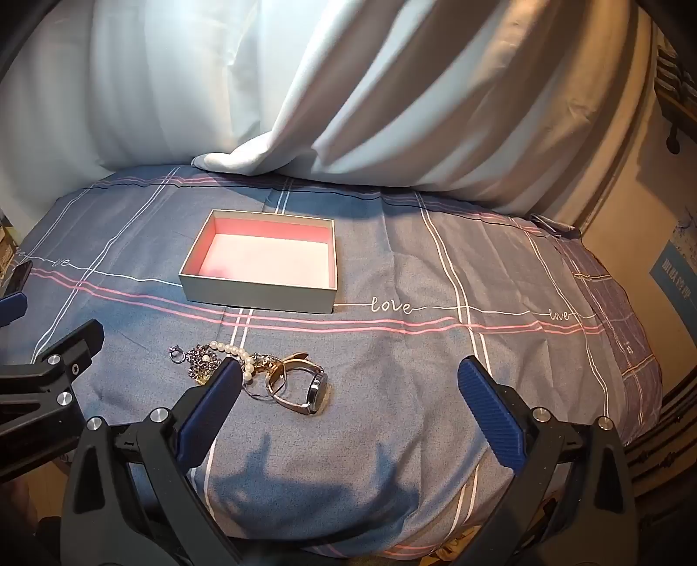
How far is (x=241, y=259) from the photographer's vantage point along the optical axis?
38.3 cm

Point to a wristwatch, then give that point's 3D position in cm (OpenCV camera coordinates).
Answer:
[316, 385], at (-2.9, 9.7, 23.6)

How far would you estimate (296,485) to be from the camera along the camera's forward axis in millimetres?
186

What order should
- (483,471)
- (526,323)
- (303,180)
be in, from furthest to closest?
(303,180)
(526,323)
(483,471)

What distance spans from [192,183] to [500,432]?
0.655 metres

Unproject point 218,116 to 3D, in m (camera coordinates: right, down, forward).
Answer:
(-0.279, -0.356, 0.448)

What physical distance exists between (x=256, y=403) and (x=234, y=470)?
76mm

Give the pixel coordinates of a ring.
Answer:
(177, 354)

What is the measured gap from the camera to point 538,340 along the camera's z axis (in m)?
0.335

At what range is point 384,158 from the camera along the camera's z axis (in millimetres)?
469

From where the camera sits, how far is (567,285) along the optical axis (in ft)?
1.583

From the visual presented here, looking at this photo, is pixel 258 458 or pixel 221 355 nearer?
pixel 258 458

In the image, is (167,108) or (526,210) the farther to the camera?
(526,210)

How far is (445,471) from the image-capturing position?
209 millimetres

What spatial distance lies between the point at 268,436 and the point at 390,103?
0.500 m

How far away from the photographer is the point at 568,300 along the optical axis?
444 millimetres

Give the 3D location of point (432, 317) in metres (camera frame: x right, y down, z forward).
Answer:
(0.119, 0.050, 0.364)

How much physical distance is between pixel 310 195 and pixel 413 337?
35.3 cm

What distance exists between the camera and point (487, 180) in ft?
1.810

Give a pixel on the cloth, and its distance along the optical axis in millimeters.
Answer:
[479,348], 314 millimeters
